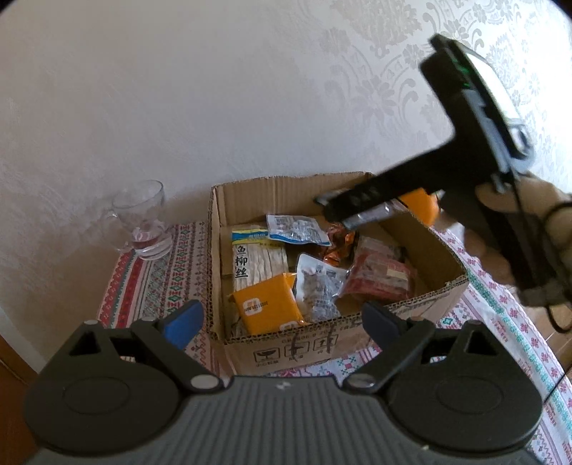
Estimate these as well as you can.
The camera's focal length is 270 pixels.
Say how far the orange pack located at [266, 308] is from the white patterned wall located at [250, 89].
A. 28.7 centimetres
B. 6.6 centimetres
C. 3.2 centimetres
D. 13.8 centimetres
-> A
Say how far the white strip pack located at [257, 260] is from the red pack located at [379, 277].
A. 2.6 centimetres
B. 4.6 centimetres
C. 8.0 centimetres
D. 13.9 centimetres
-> D
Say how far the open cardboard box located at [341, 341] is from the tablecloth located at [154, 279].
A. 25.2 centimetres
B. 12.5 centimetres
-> A
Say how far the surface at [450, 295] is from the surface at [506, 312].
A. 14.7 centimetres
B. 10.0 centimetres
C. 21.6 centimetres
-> A
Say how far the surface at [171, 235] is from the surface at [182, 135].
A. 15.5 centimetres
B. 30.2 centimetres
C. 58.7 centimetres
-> A
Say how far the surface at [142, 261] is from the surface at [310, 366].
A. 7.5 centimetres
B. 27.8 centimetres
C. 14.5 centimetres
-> B
